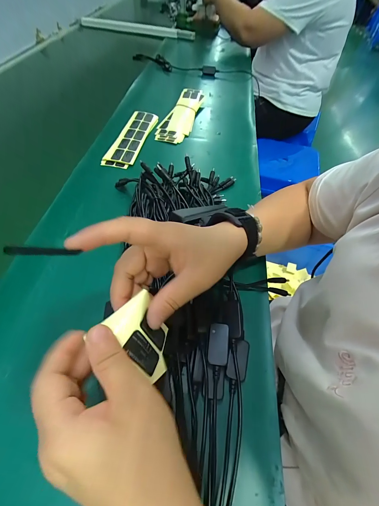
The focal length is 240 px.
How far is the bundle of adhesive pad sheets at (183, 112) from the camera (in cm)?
60.3
